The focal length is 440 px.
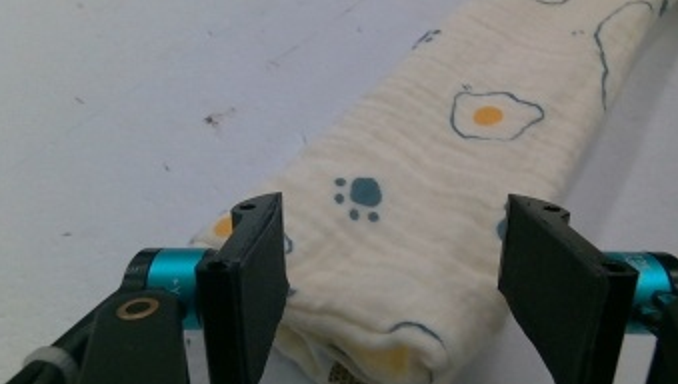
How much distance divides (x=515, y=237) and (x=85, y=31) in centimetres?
21.8

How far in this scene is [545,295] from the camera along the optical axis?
0.257 feet

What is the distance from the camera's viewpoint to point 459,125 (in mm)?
137

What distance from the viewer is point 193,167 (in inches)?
6.41

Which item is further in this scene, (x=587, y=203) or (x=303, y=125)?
(x=303, y=125)

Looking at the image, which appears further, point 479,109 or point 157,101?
point 157,101

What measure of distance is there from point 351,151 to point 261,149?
0.175ft

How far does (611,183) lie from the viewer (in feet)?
0.519

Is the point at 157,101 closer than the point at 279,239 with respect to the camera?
No

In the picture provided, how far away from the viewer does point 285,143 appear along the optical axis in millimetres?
170

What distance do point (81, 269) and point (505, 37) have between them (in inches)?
6.93

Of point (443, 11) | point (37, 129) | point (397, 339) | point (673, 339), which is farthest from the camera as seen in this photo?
point (443, 11)

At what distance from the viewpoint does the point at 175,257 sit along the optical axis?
80mm

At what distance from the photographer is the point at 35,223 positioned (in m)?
0.149

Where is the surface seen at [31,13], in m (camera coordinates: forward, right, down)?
(0.221, -0.152, -0.088)

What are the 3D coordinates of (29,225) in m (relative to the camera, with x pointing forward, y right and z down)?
(0.149, -0.105, 0.011)

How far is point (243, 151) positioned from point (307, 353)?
84 mm

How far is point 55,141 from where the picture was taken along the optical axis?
17.1 cm

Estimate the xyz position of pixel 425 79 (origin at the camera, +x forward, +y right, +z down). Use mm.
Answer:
(154, 31, -40)

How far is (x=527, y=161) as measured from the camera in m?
0.124

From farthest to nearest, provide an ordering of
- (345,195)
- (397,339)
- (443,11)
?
(443,11) → (345,195) → (397,339)

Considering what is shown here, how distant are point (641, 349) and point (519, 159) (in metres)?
0.066

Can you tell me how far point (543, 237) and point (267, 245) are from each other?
52 millimetres
